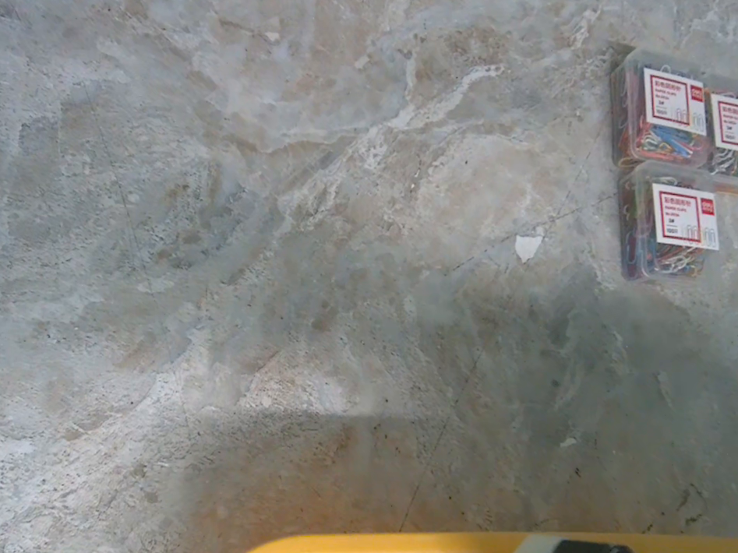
Which one is deeper in the image, point (644, 174) or point (58, 121)?
1: point (58, 121) 2: point (644, 174)
2

please estimate depth for point (613, 280)
1: 212 mm 2: 356 mm
2

At what distance from the camera does point (184, 236) appear?
1: 267 mm 2: 474 mm
1

